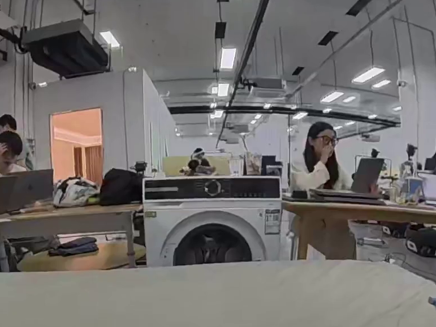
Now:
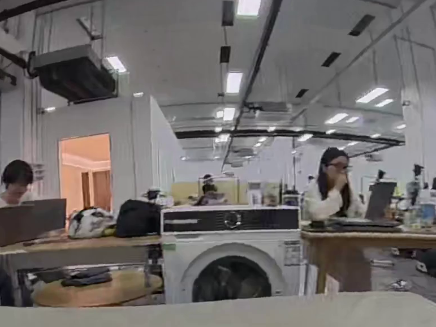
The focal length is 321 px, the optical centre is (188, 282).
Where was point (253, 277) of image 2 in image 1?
[236, 247]
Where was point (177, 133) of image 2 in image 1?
[171, 109]
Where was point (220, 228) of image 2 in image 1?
[201, 196]
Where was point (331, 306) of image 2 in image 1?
[306, 270]
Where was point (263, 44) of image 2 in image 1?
[257, 20]
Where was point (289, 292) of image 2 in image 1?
[267, 259]
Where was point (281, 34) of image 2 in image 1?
[276, 11]
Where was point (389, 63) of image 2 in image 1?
[387, 43]
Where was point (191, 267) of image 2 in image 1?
[173, 234]
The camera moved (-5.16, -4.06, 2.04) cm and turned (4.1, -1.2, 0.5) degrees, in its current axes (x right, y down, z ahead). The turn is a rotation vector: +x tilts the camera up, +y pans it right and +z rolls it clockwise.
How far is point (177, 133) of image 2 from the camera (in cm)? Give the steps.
Match in image 1: (171, 109)
Lens distortion: too large to triangulate
Estimated depth ≈ 756.2 cm
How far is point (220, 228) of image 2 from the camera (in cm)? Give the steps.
Match in image 1: (201, 196)
Lens distortion: small
Corrected for the turn = (201, 196) rotated by (-4.1, 1.2, -0.5) degrees = (207, 220)
Shift in x = 207 - 220 = -13 px
Pixels from centre = 207 - 188 = 19 px
Depth = (focal length * move right - pixels from centre * move ahead) / shift = (321 * (-5.16) - 19 * 2.04) / (-13) = (-1656.36 - 38.76) / (-13) = -1695.12 / (-13) = 130.4 cm
